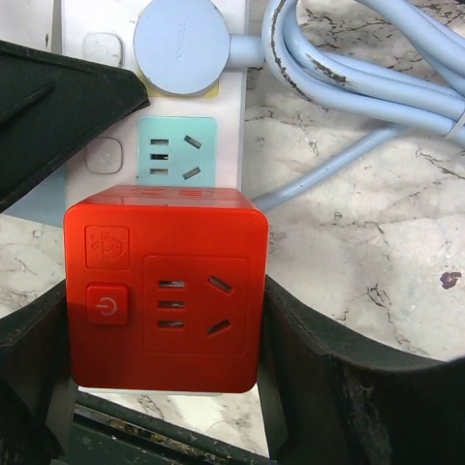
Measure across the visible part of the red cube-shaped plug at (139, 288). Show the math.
True size ≈ 5.7 cm
Endpoints: (66, 286), (263, 292)
Size in the image = √((263 − 66)² + (292 − 286)²) = 197 px
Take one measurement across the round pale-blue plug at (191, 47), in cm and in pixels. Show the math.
True size ≈ 3.5 cm
Endpoints: (134, 47), (229, 47)
Size in the image = 229 − 134 = 95 px
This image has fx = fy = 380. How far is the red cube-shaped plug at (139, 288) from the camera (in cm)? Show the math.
Distance from the camera = focal length × true size ÷ size in the image = 380 × 5.7 ÷ 197 = 11.0 cm
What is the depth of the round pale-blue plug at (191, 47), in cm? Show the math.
Distance from the camera = focal length × true size ÷ size in the image = 380 × 3.5 ÷ 95 = 14.0 cm
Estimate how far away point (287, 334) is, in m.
0.096
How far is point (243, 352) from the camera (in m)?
0.113
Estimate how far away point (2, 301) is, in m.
0.284
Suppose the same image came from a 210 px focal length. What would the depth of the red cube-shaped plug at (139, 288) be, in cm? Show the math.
Distance from the camera = focal length × true size ÷ size in the image = 210 × 5.7 ÷ 197 = 6.1 cm
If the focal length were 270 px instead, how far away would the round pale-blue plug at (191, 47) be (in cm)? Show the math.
Distance from the camera = focal length × true size ÷ size in the image = 270 × 3.5 ÷ 95 = 9.9 cm
